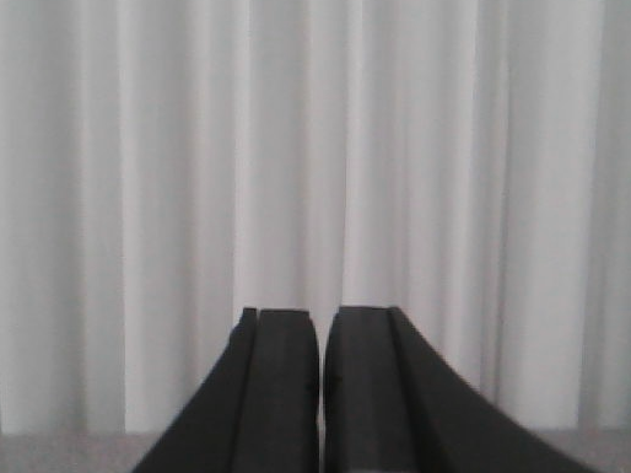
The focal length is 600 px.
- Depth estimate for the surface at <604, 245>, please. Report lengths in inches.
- 29.9 inches
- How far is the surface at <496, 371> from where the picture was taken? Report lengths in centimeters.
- 80.5 centimeters
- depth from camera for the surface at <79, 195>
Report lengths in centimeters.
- 75.7 centimeters
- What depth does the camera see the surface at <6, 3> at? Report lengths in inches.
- 26.9 inches
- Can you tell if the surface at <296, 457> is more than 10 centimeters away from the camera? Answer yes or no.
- no
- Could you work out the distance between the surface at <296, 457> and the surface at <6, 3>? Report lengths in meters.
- 0.759 meters
